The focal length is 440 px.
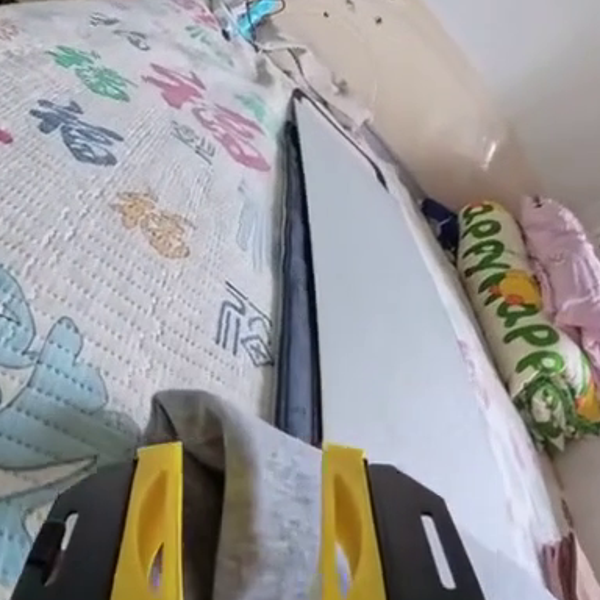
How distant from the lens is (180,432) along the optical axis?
7.07 inches

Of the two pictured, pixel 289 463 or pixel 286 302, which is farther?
pixel 286 302

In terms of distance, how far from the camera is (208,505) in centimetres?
17.3

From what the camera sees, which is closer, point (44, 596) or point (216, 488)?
point (44, 596)

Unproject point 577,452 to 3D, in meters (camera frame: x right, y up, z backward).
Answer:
(1.091, -0.505, -1.455)

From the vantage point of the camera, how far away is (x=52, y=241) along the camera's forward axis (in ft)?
0.718

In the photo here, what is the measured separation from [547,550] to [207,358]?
83.3 cm

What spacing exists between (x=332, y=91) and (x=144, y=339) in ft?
5.093

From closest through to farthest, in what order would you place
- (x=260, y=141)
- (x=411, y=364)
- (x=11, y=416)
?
(x=11, y=416) → (x=411, y=364) → (x=260, y=141)

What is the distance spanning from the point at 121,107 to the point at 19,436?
342mm

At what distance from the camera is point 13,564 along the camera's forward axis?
11.0 cm

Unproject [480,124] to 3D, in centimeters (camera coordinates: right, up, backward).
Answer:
(81.1, 83.4, -191.3)

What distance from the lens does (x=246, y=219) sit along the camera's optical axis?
16.60 inches

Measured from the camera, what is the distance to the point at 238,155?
532 millimetres

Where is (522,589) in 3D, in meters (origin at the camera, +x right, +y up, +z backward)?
(0.259, -0.294, -0.377)

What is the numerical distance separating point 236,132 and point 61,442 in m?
0.527

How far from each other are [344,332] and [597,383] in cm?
142.0

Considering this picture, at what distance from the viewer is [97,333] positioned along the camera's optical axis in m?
0.207

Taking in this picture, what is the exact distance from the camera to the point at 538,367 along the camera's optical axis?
124.9 cm

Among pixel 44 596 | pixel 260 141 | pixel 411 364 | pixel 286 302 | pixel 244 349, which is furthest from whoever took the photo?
pixel 260 141

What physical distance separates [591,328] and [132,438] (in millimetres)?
1482

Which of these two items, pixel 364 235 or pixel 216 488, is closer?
pixel 216 488

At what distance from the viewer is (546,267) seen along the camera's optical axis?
148.6 cm
